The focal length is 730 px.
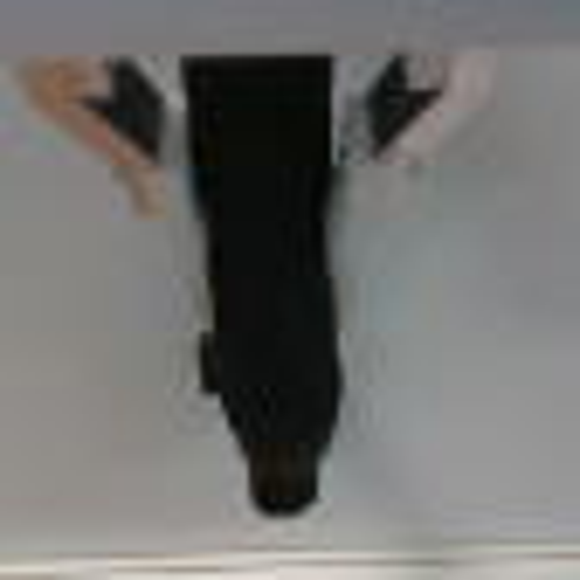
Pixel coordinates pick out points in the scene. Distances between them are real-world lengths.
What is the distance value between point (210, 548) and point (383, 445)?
9.6 centimetres

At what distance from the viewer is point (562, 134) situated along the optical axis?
0.27m

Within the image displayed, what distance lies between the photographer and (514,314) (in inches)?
11.87

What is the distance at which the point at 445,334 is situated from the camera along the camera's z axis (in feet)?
1.00

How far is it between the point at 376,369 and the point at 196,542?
0.12m

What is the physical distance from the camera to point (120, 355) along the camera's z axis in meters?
0.29

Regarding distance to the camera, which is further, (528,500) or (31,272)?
(528,500)

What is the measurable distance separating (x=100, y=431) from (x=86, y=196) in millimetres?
106

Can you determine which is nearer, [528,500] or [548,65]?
[548,65]

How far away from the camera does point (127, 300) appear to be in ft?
0.93

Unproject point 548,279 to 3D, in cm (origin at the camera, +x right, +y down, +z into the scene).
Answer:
(10.2, -0.5, 29.6)

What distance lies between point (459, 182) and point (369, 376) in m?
0.09

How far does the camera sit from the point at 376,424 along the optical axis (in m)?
0.32

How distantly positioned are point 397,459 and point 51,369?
0.508 ft

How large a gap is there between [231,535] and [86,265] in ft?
0.49

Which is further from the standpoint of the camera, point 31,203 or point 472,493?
point 472,493

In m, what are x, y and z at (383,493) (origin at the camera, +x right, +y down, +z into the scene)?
(0.040, 0.094, 0.338)

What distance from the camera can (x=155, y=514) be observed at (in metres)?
0.33

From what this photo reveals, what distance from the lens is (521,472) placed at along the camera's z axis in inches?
13.26

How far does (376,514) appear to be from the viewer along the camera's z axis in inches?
13.50

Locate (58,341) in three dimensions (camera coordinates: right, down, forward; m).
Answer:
(-0.095, 0.020, 0.292)
